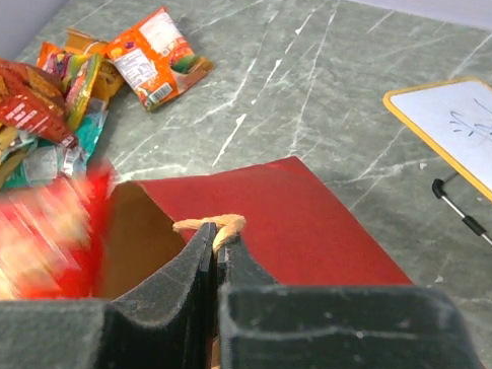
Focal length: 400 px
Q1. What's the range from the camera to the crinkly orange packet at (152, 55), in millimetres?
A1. 638 mm

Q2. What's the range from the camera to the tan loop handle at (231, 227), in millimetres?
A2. 130 mm

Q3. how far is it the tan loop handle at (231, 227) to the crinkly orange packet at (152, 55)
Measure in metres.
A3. 0.570 m

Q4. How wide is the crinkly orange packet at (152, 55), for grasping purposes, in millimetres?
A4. 117 mm

